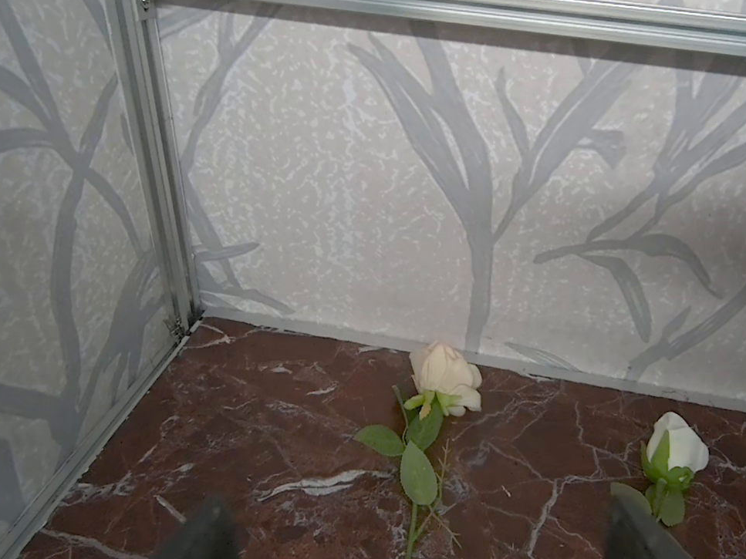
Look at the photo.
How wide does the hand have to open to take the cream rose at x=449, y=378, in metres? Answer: approx. 0.070 meters
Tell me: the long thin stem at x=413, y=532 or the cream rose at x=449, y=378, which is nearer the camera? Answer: the long thin stem
